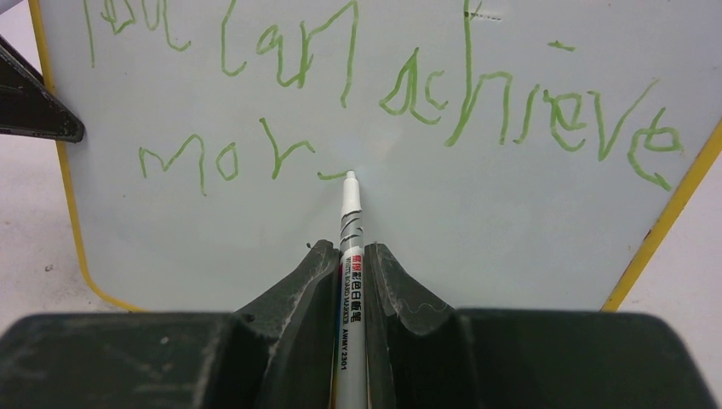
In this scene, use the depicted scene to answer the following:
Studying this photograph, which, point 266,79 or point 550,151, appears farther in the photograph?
point 266,79

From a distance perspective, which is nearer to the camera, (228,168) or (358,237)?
(358,237)

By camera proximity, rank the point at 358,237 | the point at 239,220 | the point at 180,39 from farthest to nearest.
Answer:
1. the point at 239,220
2. the point at 180,39
3. the point at 358,237

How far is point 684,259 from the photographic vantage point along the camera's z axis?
14.33 inches

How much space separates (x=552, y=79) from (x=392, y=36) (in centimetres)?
7.0

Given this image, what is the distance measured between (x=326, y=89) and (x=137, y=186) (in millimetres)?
149

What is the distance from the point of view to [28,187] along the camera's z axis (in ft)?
1.258

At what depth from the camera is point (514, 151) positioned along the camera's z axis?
167 millimetres

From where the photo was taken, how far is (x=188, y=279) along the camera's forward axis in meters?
0.264

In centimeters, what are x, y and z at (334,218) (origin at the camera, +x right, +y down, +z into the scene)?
(-1.3, 0.8, 20.8)

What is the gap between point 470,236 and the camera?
0.190 metres

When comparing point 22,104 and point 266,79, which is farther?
point 22,104

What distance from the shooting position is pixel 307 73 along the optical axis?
0.588 ft

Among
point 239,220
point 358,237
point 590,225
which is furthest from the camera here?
point 239,220

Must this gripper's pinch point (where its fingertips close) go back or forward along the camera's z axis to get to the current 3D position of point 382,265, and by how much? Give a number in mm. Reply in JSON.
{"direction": "back", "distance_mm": 39}

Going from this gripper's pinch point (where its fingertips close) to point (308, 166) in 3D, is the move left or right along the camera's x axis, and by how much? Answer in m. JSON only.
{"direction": "left", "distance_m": 0.024}

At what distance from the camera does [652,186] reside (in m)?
0.158

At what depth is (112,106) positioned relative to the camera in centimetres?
22.2

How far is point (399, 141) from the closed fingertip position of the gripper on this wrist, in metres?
0.062

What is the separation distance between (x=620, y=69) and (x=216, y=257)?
9.44 inches

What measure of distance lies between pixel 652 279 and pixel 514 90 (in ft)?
1.026

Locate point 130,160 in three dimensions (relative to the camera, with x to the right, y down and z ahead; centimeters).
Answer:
(-14.5, -2.8, 23.3)

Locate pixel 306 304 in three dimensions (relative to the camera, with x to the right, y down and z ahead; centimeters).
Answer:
(-1.1, 2.2, 8.1)

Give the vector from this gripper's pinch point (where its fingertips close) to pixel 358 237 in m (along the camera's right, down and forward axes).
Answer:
(0.003, -0.005, 0.001)

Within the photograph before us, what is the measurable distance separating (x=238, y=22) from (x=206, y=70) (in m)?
0.032

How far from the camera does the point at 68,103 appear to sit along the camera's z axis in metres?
0.229

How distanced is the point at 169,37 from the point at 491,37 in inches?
6.42
